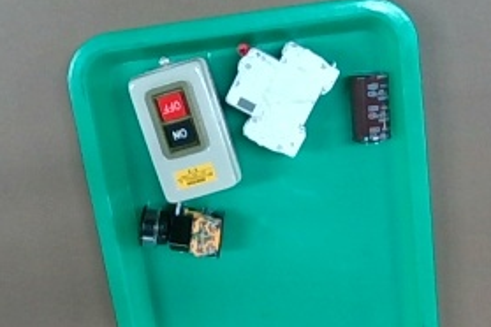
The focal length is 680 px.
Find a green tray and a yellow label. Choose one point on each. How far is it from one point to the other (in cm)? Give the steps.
Green tray: pixel (314, 310), depth ≈ 59.4 cm
Yellow label: pixel (197, 174), depth ≈ 51.8 cm
Gap across the image ≈ 14.7 cm
Depth gap = 59.4 − 51.8 = 7.6 cm
Distance = √(gap across the image² + depth gap²) = √(14.7² + 7.6²) = 16.5 cm
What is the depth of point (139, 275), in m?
0.578
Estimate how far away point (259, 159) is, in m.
0.556
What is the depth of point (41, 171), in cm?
56.7
